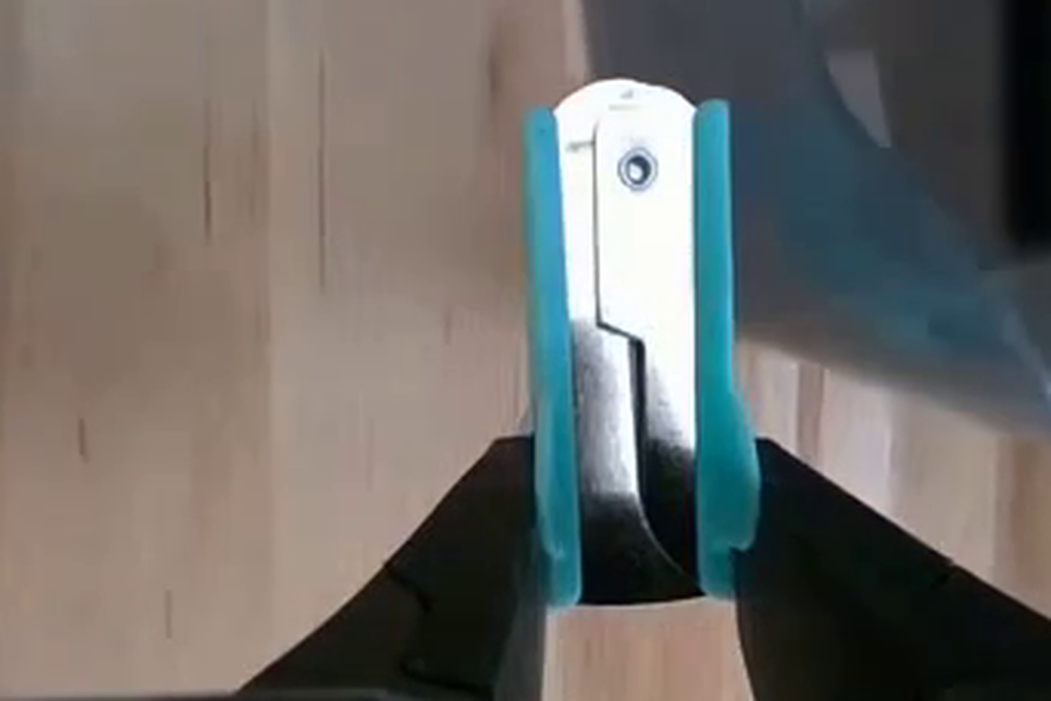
How far should the jaws open to grab the teal-handled staple remover at (x=646, y=462)? Roughly is fine.
Answer:
about 2 cm
Can you estimate how long the teal-handled staple remover at (x=646, y=462) is? Roughly is fine.
Answer:
about 6 cm
